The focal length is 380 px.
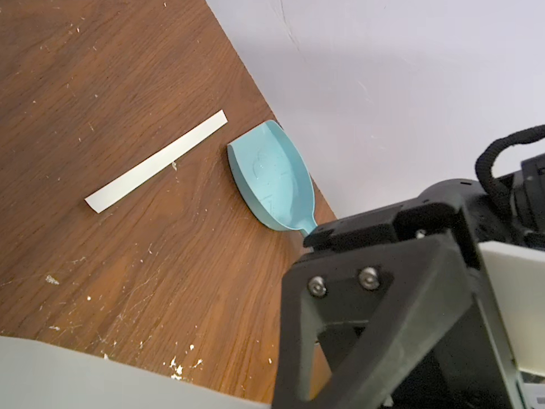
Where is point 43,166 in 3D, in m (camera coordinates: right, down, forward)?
(-0.170, -0.026, 0.256)

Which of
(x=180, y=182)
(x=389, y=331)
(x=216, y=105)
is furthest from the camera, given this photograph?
(x=216, y=105)

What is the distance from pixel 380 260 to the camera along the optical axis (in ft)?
0.455

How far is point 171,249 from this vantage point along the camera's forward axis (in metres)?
0.333

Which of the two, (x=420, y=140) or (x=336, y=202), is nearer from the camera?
(x=420, y=140)

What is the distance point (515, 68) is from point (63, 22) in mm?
492

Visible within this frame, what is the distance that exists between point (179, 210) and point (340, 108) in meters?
0.322

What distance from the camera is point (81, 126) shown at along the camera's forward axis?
293mm

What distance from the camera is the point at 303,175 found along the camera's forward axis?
55.3cm

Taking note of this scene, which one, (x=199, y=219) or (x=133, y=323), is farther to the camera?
(x=199, y=219)

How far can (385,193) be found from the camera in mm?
637

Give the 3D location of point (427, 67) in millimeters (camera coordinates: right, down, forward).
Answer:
(188, -157, 529)

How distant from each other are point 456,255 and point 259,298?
0.311 meters

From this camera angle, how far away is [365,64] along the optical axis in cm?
54.5

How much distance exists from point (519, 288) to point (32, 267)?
0.260 meters

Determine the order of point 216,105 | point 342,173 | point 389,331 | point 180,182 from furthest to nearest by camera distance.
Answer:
1. point 342,173
2. point 216,105
3. point 180,182
4. point 389,331

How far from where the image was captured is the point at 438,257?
0.415 ft

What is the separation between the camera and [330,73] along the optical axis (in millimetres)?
562

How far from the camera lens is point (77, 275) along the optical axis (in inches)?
9.95

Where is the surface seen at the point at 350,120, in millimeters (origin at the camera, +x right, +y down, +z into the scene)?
(107, -111, 589)

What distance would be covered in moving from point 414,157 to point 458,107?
0.268 feet

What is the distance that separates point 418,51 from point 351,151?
0.494 ft

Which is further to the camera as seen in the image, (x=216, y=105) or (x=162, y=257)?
(x=216, y=105)
